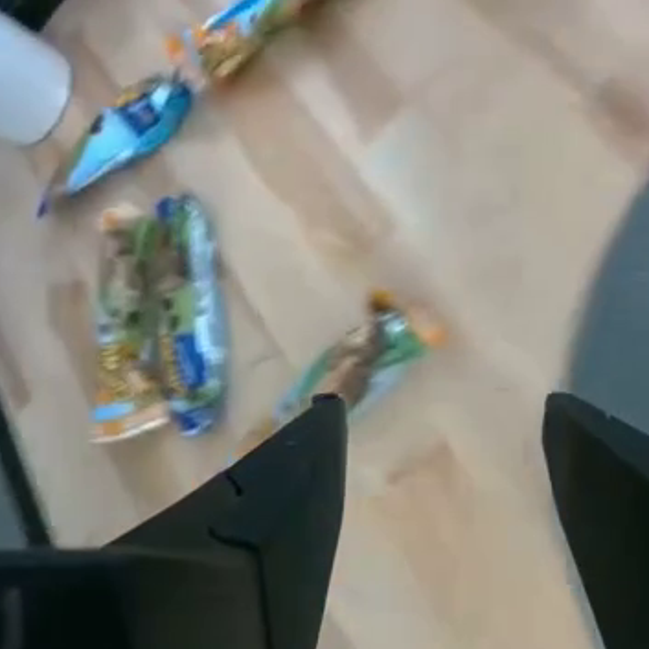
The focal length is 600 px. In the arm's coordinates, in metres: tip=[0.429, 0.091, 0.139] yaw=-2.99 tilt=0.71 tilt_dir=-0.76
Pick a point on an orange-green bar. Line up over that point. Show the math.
Orange-green bar: at (359, 357)
Going straight down, the gripper lands at: (601, 433)
Gap right in the picture: about -0.094 m
Gap up in the picture: about 0.033 m
Picture right, in the arm's axes = (cos(yaw), sin(yaw)) = (cos(-2.99), sin(-2.99)) = (-0.989, -0.151)
Picture up, in the arm's axes = (-sin(yaw), cos(yaw)) = (0.151, -0.989)
Move = gap right * picture right + gap up * picture up = -0.094 * (-0.989, -0.151) + 0.033 * (0.151, -0.989) = (0.098, -0.018) m
Target = tip + move = (0.429, 0.091) + (0.098, -0.018) = (0.527, 0.073) m
Length of the move = sqrt(0.098^2 + (-0.018)^2) = 0.100 m
Lined up already (within 0.02 m)? 0.100 >= 0.02, so no
